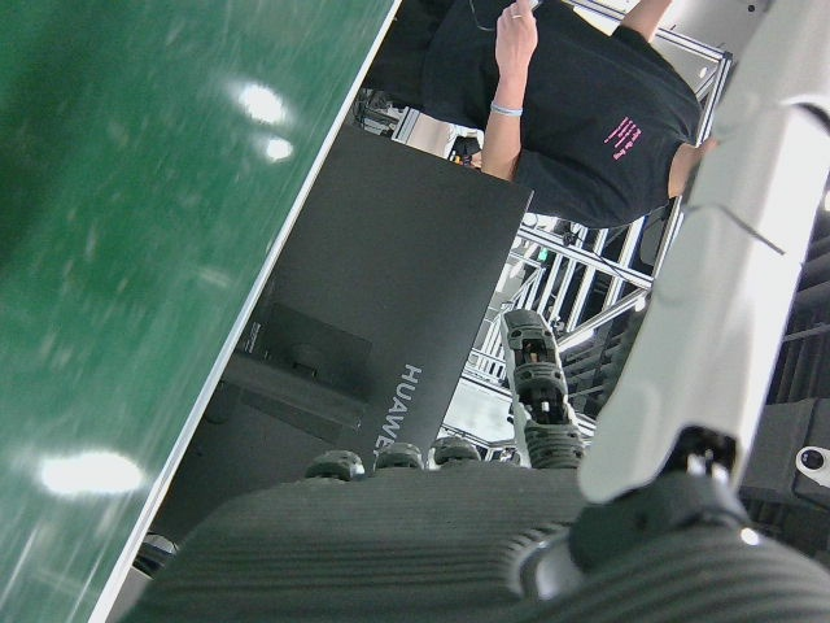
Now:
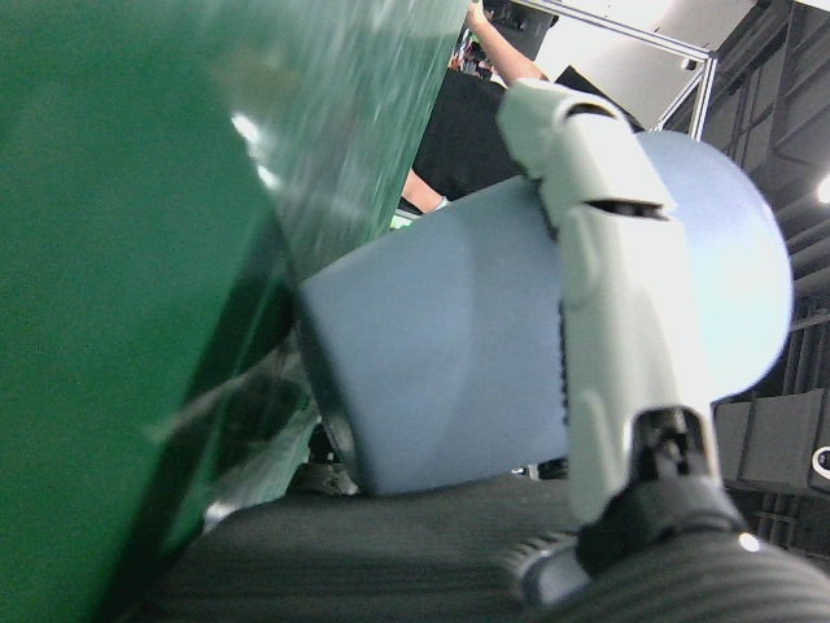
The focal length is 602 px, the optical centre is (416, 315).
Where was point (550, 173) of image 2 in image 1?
moved
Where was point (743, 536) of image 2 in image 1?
on the gripper
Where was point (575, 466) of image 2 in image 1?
on the gripper
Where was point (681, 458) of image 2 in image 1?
on the gripper
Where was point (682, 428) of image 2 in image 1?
on the gripper
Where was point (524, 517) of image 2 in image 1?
on the gripper
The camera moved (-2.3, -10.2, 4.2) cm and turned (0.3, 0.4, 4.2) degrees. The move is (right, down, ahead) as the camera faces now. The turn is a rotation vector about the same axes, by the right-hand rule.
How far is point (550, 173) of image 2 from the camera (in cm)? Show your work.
In image 1: it moved, so can't triangulate
Estimated depth ~ 10.0 cm
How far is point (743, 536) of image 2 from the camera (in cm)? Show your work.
In image 1: it moves with the camera, so can't triangulate
Estimated depth ~ 6.4 cm
